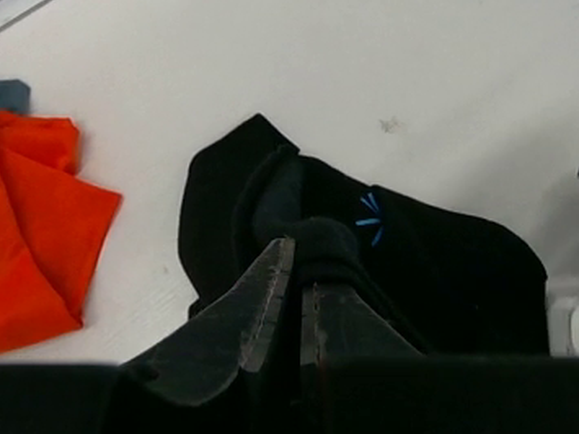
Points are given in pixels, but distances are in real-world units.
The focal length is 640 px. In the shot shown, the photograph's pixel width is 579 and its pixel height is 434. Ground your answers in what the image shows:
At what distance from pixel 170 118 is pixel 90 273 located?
0.140 meters

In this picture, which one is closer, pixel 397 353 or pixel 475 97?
pixel 397 353

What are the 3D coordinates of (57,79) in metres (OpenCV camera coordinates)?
(-0.194, -0.116, 0.539)

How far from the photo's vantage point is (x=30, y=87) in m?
0.538

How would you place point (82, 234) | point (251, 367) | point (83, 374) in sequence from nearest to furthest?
point (83, 374) < point (251, 367) < point (82, 234)

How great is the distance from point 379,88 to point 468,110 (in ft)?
0.258

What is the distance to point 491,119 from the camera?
531 mm

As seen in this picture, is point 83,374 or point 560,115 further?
point 560,115

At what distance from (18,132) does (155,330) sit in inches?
7.23

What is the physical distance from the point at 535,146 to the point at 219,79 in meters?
0.274

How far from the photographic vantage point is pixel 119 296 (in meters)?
0.514

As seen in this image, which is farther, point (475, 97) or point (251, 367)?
point (475, 97)

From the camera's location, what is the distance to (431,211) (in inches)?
20.36

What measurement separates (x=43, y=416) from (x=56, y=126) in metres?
0.512

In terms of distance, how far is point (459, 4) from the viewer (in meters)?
0.546

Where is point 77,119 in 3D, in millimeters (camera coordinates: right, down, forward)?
(-175, -81, 534)

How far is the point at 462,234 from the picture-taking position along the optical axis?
1.681ft

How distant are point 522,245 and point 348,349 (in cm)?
46.3

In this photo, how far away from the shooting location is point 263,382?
7.1 cm

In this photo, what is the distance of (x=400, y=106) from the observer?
1.749 ft

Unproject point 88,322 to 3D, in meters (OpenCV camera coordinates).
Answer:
(-0.156, 0.082, 0.511)

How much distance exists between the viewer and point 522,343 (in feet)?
1.602

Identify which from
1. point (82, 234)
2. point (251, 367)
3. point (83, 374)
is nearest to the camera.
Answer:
point (83, 374)
